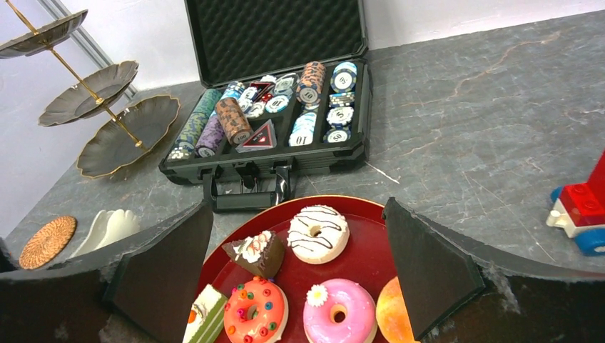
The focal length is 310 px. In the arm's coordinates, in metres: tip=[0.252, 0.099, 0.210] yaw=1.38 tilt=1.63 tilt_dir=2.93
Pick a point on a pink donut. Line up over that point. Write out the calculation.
Pink donut: pixel (339, 312)
Spot straight below the gripper: (364, 318)
Offset right in the image ~ -0.024 m
Offset up in the image ~ 0.011 m
Image right, in the arm's axes = (cos(yaw), sin(yaw)) = (cos(1.38), sin(1.38)) = (0.190, 0.982)
Image up, in the arm's axes = (-sin(yaw), cos(yaw)) = (-0.982, 0.190)
Move = offset right * image right + offset up * image up = -0.024 * (0.190, 0.982) + 0.011 * (-0.982, 0.190) = (-0.015, -0.021) m
Target = tip + move = (0.252, 0.099) + (-0.015, -0.021) = (0.237, 0.078) m
Length of the move = sqrt((-0.015)**2 + (-0.021)**2) = 0.026 m
Lined up before moving (within 0.02 m)? 0.026 >= 0.02, so no
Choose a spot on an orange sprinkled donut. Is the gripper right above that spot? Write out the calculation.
Orange sprinkled donut: pixel (257, 304)
Spot straight below the gripper: (364, 318)
Offset right in the image ~ -0.108 m
Offset up in the image ~ 0.027 m
Image right, in the arm's axes = (cos(yaw), sin(yaw)) = (cos(1.38), sin(1.38)) = (0.190, 0.982)
Image up, in the arm's axes = (-sin(yaw), cos(yaw)) = (-0.982, 0.190)
Move = offset right * image right + offset up * image up = -0.108 * (0.190, 0.982) + 0.027 * (-0.982, 0.190) = (-0.047, -0.101) m
Target = tip + move = (0.252, 0.099) + (-0.047, -0.101) = (0.205, -0.002) m
Length of the move = sqrt((-0.047)**2 + (-0.101)**2) = 0.111 m
Lined up (within 0.02 m)? 0.111 >= 0.02, so no
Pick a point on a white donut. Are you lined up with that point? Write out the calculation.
White donut: pixel (318, 232)
Spot straight below the gripper: (364, 318)
Offset right in the image ~ -0.042 m
Offset up in the image ~ 0.104 m
Image right, in the arm's axes = (cos(yaw), sin(yaw)) = (cos(1.38), sin(1.38)) = (0.190, 0.982)
Image up, in the arm's axes = (-sin(yaw), cos(yaw)) = (-0.982, 0.190)
Move = offset right * image right + offset up * image up = -0.042 * (0.190, 0.982) + 0.104 * (-0.982, 0.190) = (-0.110, -0.021) m
Target = tip + move = (0.252, 0.099) + (-0.110, -0.021) = (0.142, 0.078) m
Length of the move = sqrt((-0.110)**2 + (-0.021)**2) = 0.112 m
Lined up (within 0.02 m)? 0.112 >= 0.02, so no
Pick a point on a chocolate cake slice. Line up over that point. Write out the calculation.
Chocolate cake slice: pixel (255, 253)
Spot straight below the gripper: (364, 318)
Offset right in the image ~ -0.107 m
Offset up in the image ~ 0.074 m
Image right, in the arm's axes = (cos(yaw), sin(yaw)) = (cos(1.38), sin(1.38)) = (0.190, 0.982)
Image up, in the arm's axes = (-sin(yaw), cos(yaw)) = (-0.982, 0.190)
Move = offset right * image right + offset up * image up = -0.107 * (0.190, 0.982) + 0.074 * (-0.982, 0.190) = (-0.093, -0.091) m
Target = tip + move = (0.252, 0.099) + (-0.093, -0.091) = (0.159, 0.008) m
Length of the move = sqrt((-0.093)**2 + (-0.091)**2) = 0.130 m
Lined up before moving (within 0.02 m)? 0.130 >= 0.02, so no
